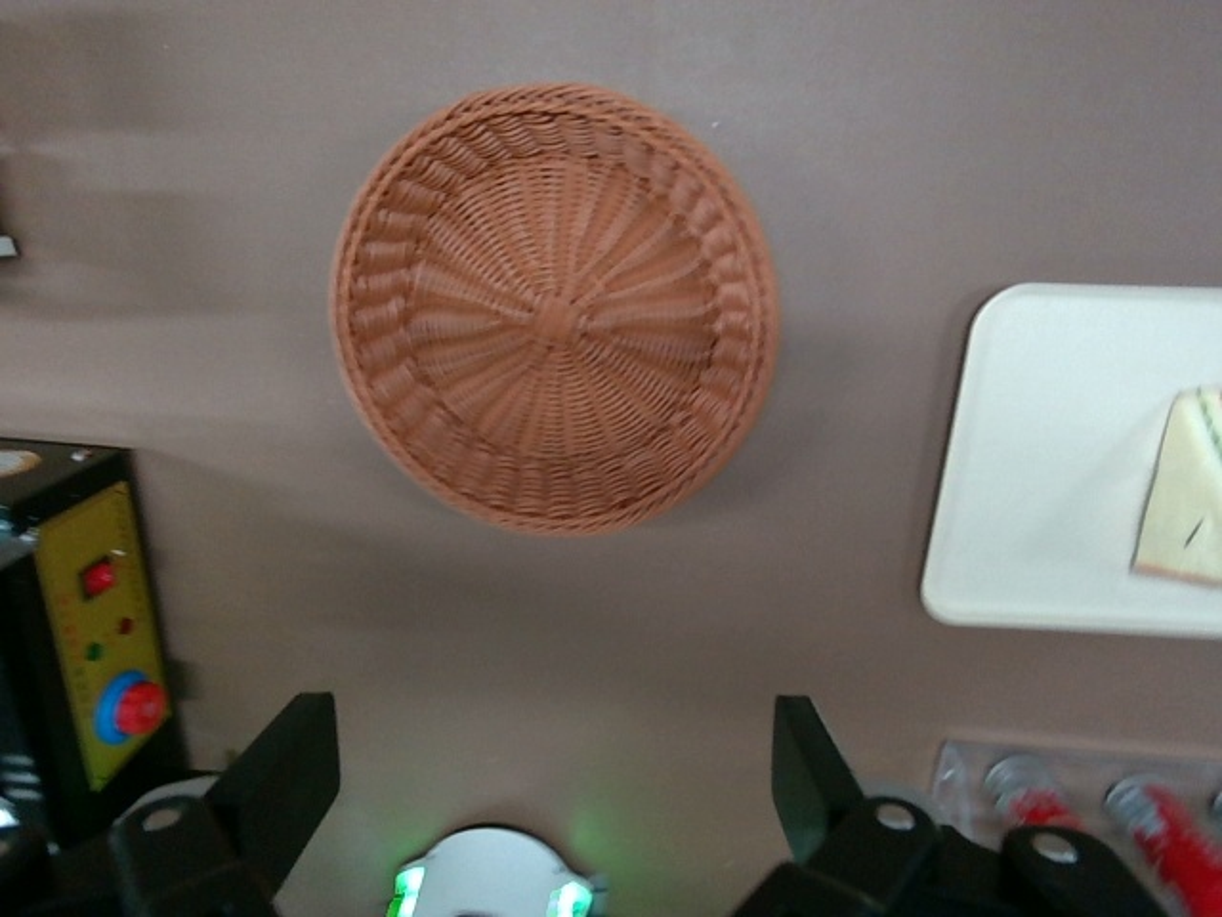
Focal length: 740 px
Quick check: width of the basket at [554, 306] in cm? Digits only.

29.1

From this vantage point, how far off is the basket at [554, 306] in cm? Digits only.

52.0

